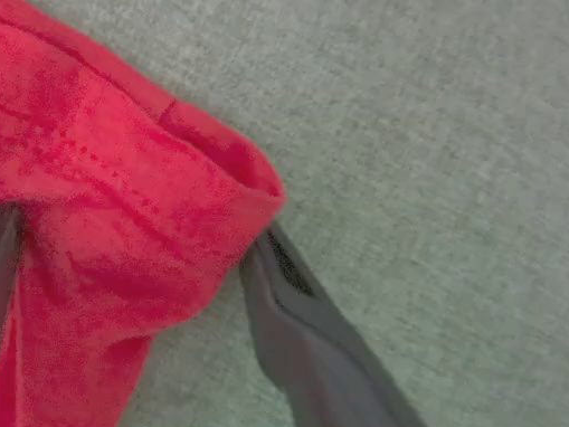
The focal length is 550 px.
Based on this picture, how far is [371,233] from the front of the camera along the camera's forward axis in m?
0.12

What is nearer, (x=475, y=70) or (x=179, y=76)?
(x=179, y=76)

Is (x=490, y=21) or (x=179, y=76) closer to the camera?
(x=179, y=76)

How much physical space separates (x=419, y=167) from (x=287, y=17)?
40 millimetres

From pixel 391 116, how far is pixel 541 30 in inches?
1.51

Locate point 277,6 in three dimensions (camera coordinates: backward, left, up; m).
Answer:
(-0.106, 0.001, 0.040)

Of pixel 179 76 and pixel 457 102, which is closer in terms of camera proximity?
pixel 179 76

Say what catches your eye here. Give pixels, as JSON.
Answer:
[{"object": "hem", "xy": [223, 179]}]

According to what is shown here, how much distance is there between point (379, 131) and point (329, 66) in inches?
0.64

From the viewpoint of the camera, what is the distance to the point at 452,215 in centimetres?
12.3

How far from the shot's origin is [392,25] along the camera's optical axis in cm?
11.6

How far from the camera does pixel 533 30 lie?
12.7 centimetres

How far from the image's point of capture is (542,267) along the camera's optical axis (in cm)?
13.1

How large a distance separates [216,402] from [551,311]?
71 mm

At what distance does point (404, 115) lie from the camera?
118 mm

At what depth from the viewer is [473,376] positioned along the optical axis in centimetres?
12.5

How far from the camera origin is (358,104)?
0.374ft

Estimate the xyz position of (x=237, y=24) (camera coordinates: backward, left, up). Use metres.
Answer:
(-0.104, 0.008, 0.036)
